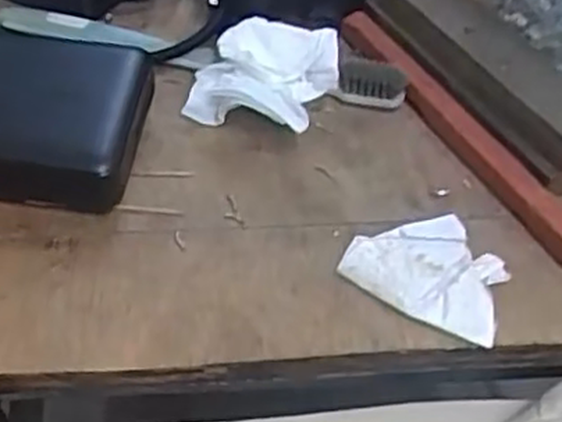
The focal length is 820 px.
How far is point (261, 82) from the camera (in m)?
0.329
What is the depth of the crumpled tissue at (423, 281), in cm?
28.7
